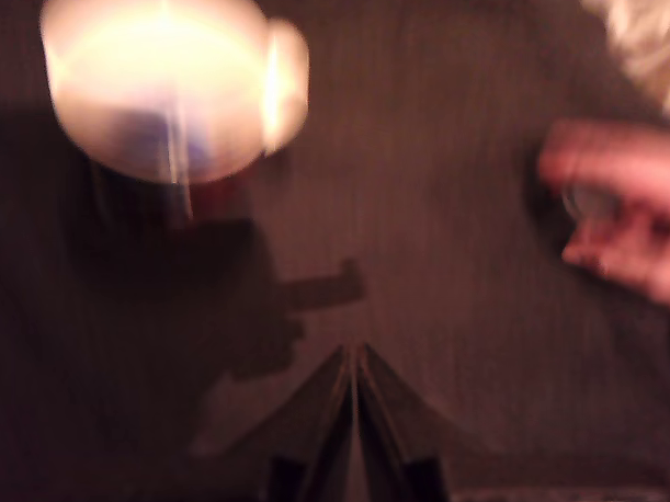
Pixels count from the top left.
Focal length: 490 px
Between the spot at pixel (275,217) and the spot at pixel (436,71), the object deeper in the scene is the spot at pixel (436,71).
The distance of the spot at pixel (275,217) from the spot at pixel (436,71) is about 17.6 centimeters.
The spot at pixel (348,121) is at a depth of 31.3 centimeters.
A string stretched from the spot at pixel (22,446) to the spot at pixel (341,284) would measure 15.5 centimeters.
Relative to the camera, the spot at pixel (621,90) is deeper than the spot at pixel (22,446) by 21.5 centimeters.
